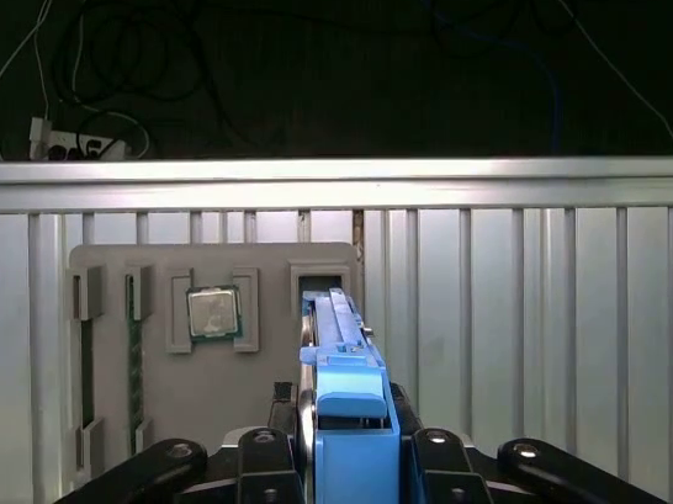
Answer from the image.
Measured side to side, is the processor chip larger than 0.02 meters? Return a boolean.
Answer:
True
